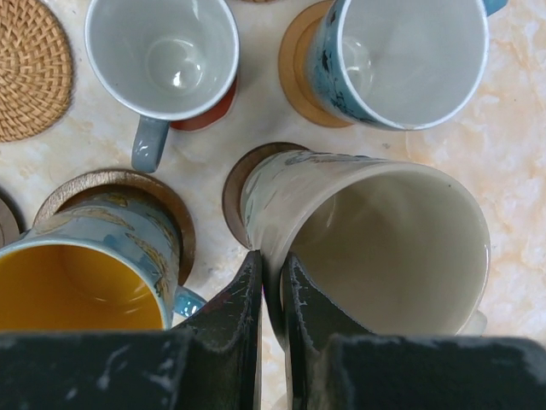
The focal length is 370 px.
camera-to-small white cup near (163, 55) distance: 246 mm.
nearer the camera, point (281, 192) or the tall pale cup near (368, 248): Point (281, 192).
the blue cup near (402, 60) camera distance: 235 mm.
